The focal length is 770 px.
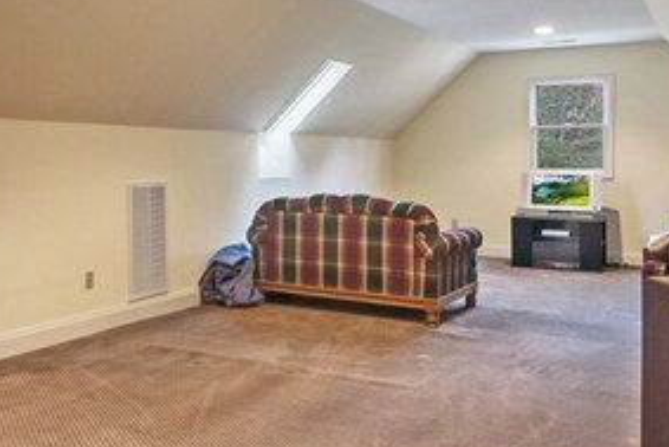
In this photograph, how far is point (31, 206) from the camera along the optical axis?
4.35 metres

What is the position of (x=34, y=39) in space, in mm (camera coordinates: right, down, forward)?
(-1555, -954, 3832)

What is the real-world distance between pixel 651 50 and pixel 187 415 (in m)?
6.67

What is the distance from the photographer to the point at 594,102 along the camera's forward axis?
27.6 ft

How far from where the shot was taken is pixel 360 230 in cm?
542

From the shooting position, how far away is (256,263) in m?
5.88

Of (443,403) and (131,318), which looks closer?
(443,403)

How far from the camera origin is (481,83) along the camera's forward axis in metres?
8.84

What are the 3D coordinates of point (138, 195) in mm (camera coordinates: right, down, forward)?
(-1348, -197, 5176)

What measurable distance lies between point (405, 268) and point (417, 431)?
2119 mm

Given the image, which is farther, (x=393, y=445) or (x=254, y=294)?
(x=254, y=294)

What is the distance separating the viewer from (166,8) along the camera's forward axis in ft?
14.4

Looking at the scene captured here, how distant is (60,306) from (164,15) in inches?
72.8

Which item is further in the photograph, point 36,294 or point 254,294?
point 254,294

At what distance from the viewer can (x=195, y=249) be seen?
5.78 meters

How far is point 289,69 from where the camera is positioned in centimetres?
603

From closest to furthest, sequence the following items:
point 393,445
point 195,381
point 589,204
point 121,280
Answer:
point 393,445, point 195,381, point 121,280, point 589,204

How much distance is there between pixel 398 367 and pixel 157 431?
4.81 ft

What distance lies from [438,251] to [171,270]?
190 cm

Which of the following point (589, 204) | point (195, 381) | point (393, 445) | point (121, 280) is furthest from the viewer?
point (589, 204)

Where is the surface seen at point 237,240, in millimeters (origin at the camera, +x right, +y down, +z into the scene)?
(-804, 131, 6284)

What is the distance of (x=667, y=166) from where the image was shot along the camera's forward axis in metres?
8.13

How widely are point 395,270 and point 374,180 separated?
12.3ft
